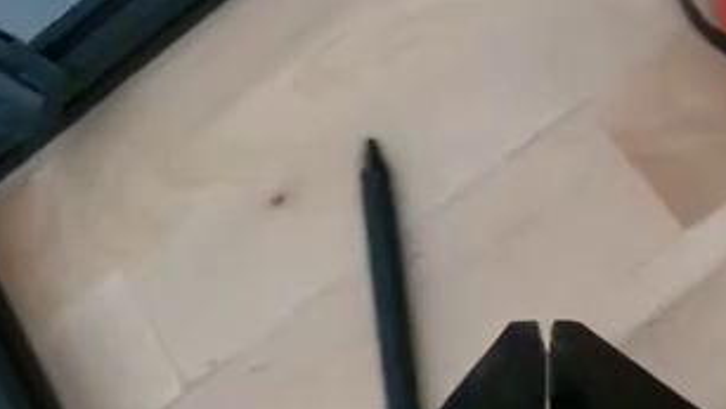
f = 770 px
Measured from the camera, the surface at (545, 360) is 3.5 inches away.
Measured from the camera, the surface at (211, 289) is 9.6 inches away.
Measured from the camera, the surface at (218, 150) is 9.9 inches away.
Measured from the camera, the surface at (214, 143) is 9.9 inches away.
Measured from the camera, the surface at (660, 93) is 8.3 inches away.
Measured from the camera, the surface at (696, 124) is 8.1 inches away.
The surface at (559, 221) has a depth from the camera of 8.4 inches.
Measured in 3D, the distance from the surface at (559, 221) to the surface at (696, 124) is 1.8 inches.
